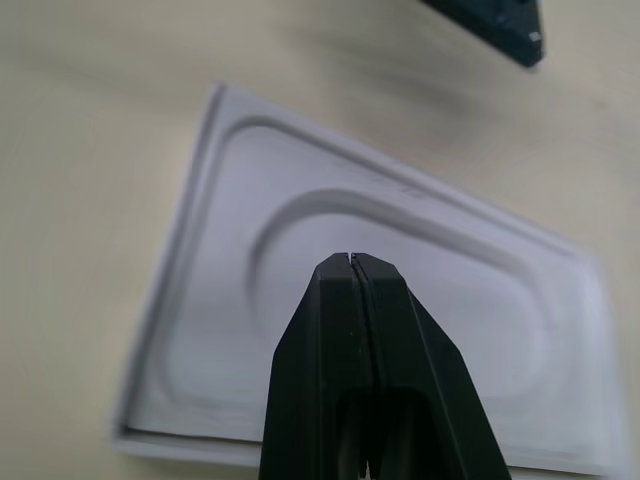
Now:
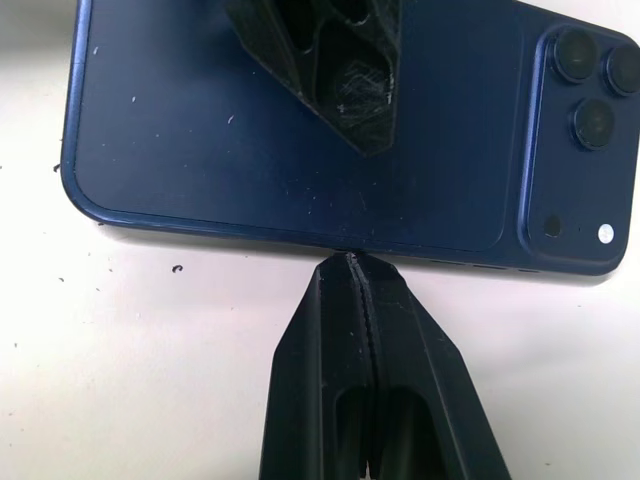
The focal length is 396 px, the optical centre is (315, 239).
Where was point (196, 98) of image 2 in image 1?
out of view
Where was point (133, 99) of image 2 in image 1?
out of view
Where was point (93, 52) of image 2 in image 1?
out of view
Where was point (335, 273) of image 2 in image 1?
on the gripper
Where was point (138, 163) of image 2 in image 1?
out of view
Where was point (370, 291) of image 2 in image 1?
on the gripper
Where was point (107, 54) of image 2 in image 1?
out of view
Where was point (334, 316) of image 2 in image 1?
on the gripper
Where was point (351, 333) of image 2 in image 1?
on the gripper
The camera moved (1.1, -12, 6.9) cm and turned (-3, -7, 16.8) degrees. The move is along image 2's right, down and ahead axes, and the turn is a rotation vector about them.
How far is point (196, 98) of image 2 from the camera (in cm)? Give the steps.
Match in image 1: out of view, so can't triangulate
Estimated depth ≈ 9.0 cm
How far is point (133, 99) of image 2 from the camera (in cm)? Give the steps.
Match in image 1: out of view, so can't triangulate
Estimated depth ≈ 8.7 cm
